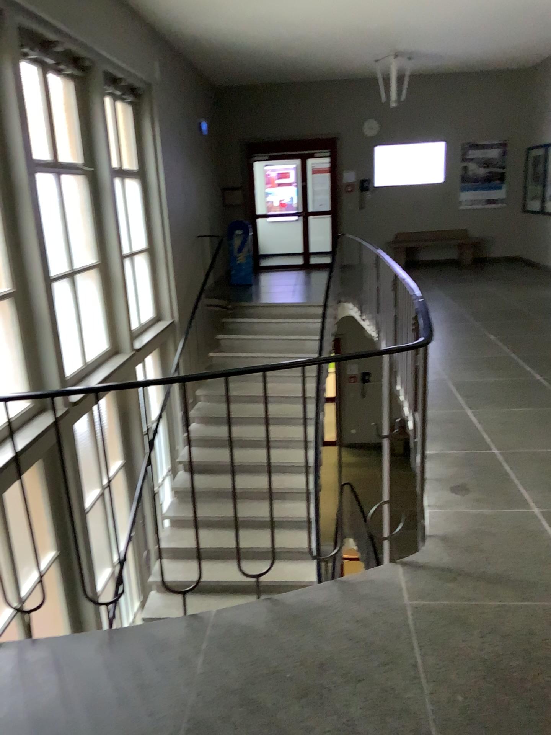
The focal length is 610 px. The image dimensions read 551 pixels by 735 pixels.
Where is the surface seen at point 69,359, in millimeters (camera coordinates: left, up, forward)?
(1600, 4, 4730)

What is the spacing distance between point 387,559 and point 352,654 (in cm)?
56

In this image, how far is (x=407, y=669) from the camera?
76.5 inches

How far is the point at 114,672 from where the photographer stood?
6.50 ft

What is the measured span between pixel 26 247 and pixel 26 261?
99mm

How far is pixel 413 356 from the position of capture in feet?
11.3

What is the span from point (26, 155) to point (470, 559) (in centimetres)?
371

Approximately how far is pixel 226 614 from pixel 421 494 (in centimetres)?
126

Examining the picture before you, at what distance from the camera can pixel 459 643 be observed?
204 centimetres

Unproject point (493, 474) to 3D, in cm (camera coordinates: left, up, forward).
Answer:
(-117, -61, 325)

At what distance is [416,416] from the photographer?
3.42 metres

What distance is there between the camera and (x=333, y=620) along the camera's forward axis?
2178 millimetres

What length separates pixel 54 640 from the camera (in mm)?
2131

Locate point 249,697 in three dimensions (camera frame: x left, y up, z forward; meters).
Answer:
(0.08, -1.03, 1.86)

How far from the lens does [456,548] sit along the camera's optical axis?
2.58 meters

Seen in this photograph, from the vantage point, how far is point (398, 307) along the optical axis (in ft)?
14.0
